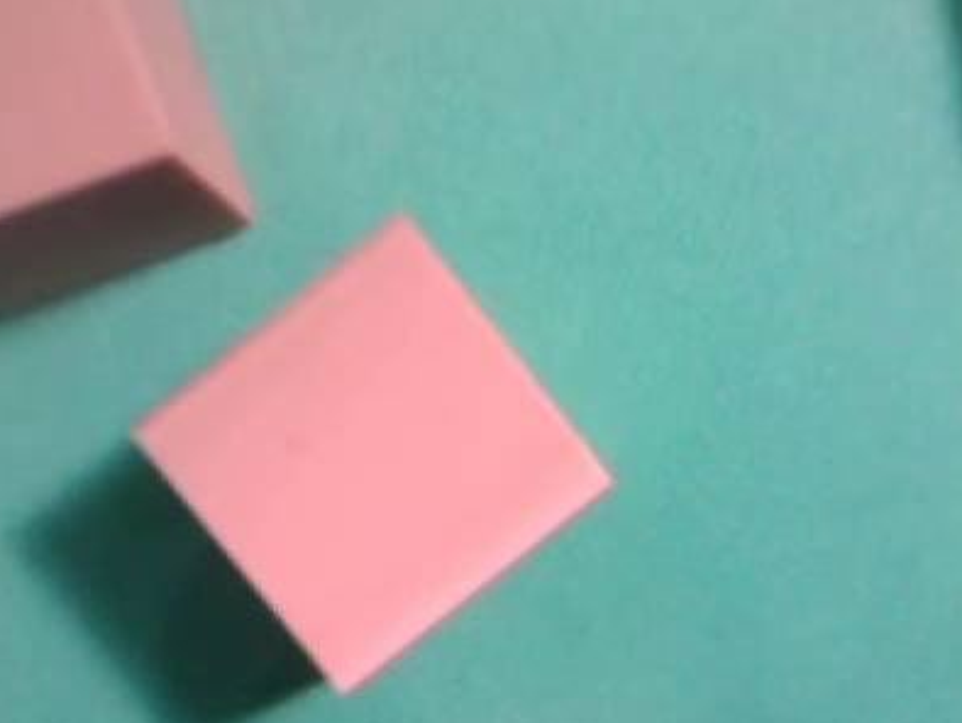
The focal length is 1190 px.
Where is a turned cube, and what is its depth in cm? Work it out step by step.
Pixel: (369, 445)
Edge pixels: (237, 566), (509, 347)
Size in pixels = sqrt((509 - 237)^2 + (566 - 347)^2) = 349 px
Real size: about 3.0 cm
Depth = focal length * real size / size in pixels = 1190 * 3.0 / 349 = 10.2 cm
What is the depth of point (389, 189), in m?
0.131
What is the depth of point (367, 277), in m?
0.102
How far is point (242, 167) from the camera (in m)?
0.131
